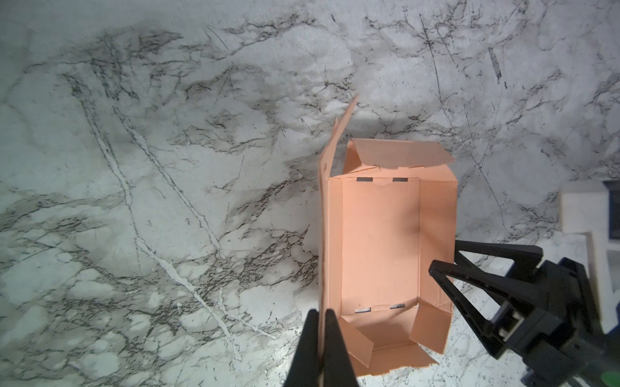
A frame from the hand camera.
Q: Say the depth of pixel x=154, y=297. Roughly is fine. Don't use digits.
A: twenty-one centimetres
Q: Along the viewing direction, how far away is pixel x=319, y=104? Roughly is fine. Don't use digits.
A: twenty-four centimetres
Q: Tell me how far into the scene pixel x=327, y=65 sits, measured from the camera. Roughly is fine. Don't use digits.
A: twenty-four centimetres
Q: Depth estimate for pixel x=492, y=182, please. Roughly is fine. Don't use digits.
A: twenty-nine centimetres
